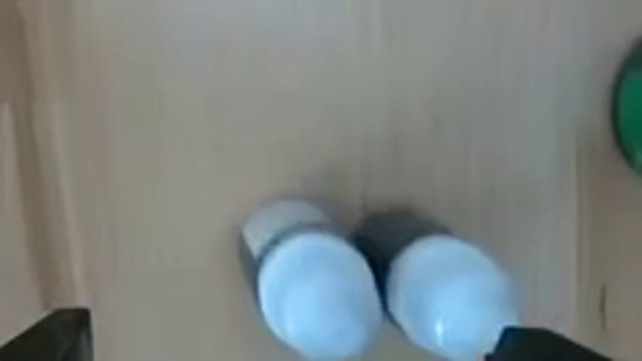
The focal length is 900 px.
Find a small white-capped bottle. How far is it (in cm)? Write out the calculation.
Location: (312, 282)
Opposite edges: (261, 306), (360, 256)
Span in pixels = sqrt((360 - 261)^2 + (306 - 256)^2) = 111 px
Actual span: about 1.7 cm
Depth = focal length * actual span / span in pixels = 900 * 1.7 / 111 = 13.8 cm
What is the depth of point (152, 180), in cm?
16.2
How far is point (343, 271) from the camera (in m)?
0.138
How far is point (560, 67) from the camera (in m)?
0.166
